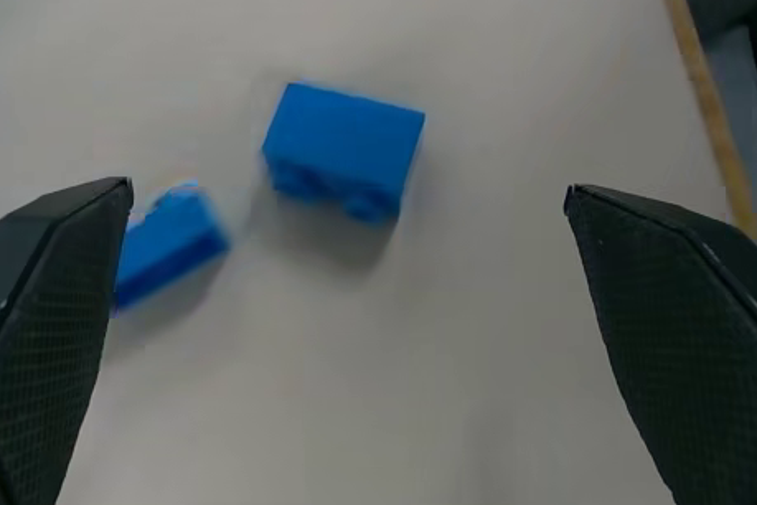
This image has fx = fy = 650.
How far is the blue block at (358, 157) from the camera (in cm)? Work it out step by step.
Actual size ≈ 3.2 cm
Edge pixels: (270, 132), (408, 171)
Size in pixels = sqrt((408 - 270)^2 + (171 - 132)^2) = 143 px
Distance = focal length * actual size / size in pixels = 650 * 3.2 / 143 = 14.5 cm
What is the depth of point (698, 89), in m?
0.147
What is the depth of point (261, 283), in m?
0.144
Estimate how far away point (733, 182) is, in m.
0.136
